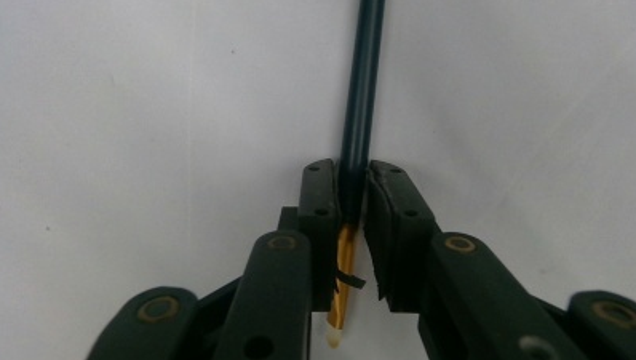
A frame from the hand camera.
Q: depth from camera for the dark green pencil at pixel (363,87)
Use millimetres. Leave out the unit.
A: 97
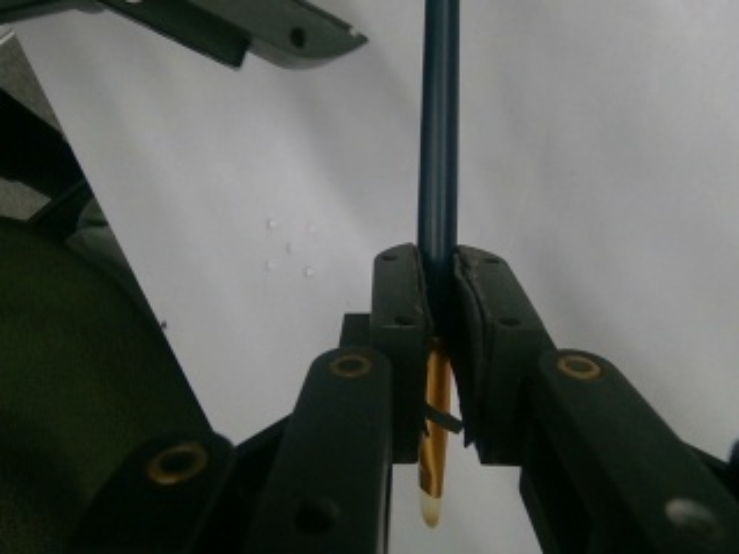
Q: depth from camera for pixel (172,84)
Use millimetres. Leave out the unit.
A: 195
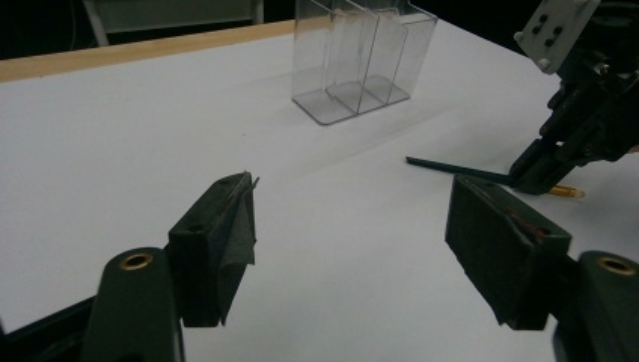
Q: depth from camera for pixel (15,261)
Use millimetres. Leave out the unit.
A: 181
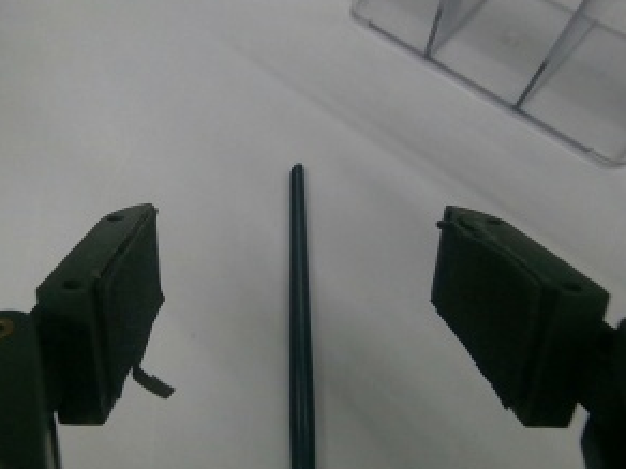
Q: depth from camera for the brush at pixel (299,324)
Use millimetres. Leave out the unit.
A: 160
